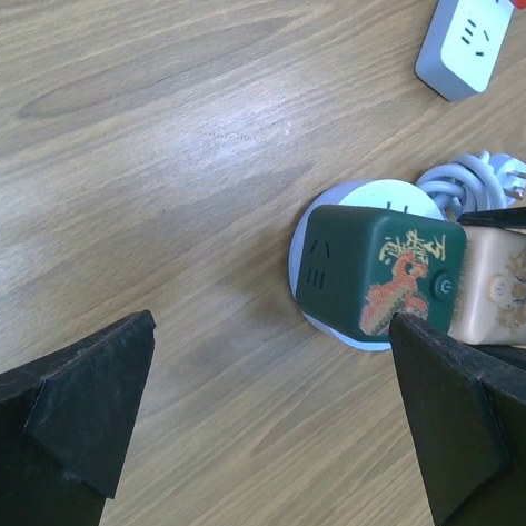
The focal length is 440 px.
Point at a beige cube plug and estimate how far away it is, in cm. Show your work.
Position in the image: (506, 277)
Edges: (495, 344), (511, 231)
Span in pixels = sqrt((511 - 495)^2 + (344 - 231)^2) = 114 px
True span ≈ 5.3 cm
Distance = focal length * true span / span in pixels = 440 * 5.3 / 114 = 20.5 cm
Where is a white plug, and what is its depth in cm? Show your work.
Position in the image: (465, 38)
Edges: (429, 32), (497, 56)
Span in pixels = sqrt((497 - 429)^2 + (56 - 32)^2) = 72 px
True span ≈ 4.8 cm
Distance = focal length * true span / span in pixels = 440 * 4.8 / 72 = 29.3 cm
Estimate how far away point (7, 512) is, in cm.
7.5
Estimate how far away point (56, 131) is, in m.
0.20
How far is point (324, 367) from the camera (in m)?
0.28
